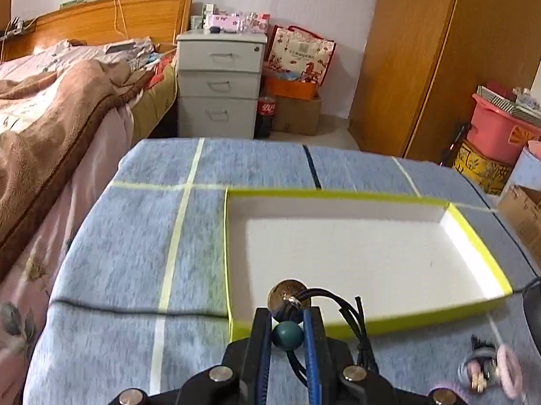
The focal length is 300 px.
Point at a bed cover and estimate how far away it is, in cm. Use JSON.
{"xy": [147, 244], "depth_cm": 24.9}
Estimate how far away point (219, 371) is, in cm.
7.9
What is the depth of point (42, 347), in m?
0.154
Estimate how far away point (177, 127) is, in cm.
131.4
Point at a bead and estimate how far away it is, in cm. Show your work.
Pixel: (286, 335)
Edge pixels: (287, 320), (287, 351)
Span in pixels = 351 - 320 = 31 px
Actual span: about 1.3 cm
Depth = focal length * actual span / span in pixels = 300 * 1.3 / 31 = 12.6 cm
